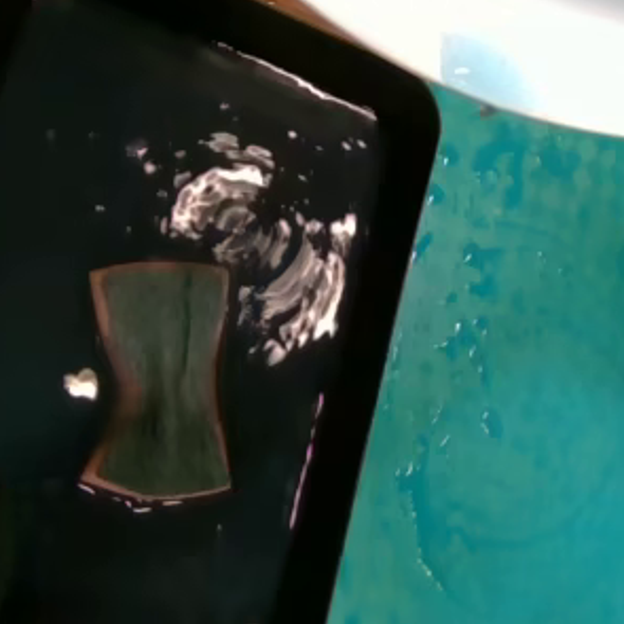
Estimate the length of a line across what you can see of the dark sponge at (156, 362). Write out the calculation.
Physical size ~ 9.3 cm
Edge pixels: (156, 261), (156, 500)
Size in the image = 500 - 261 = 239 px
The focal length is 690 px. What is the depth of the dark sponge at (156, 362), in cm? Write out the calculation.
Depth = focal length * physical size / size in the image = 690 * 9.3 / 239 = 26.8 cm
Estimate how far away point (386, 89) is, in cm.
31.5
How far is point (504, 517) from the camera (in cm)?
34.2
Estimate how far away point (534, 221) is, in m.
0.367
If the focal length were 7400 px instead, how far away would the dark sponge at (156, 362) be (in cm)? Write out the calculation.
Depth = focal length * physical size / size in the image = 7400 * 9.3 / 239 = 287.9 cm
